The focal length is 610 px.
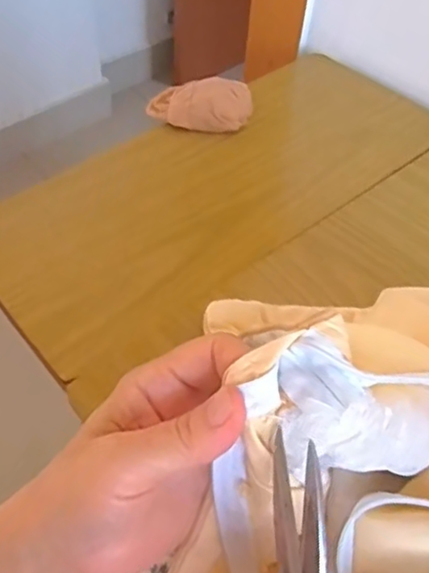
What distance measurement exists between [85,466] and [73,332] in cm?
18.9

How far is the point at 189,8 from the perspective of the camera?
1697 mm

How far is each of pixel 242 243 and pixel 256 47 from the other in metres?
0.351

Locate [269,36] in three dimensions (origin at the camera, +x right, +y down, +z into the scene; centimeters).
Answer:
(6.3, -28.7, 69.1)

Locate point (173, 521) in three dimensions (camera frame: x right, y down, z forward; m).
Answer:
(-0.017, 0.096, 0.254)

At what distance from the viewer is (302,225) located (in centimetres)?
48.2

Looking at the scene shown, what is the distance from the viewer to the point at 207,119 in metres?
0.547

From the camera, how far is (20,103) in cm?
156.0

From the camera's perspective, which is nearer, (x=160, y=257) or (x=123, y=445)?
(x=123, y=445)

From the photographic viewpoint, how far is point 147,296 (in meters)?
0.427

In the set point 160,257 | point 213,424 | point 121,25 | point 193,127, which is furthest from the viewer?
point 121,25

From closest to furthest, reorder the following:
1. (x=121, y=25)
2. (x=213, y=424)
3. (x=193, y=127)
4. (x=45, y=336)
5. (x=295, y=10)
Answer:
(x=213, y=424)
(x=45, y=336)
(x=193, y=127)
(x=295, y=10)
(x=121, y=25)

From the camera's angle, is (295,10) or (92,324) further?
(295,10)

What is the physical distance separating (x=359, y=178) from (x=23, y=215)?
278 millimetres

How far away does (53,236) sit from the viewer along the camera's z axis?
464mm

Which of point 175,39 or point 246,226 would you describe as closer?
point 246,226

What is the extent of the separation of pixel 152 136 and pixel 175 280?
0.175m

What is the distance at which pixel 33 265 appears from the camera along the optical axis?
1.452 ft

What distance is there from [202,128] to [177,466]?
389 mm

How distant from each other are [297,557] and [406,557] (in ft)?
0.291

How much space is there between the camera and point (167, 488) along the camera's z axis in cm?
25.5

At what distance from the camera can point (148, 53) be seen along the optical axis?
70.22 inches

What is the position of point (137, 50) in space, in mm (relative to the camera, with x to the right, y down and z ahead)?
(-224, -688, 1744)
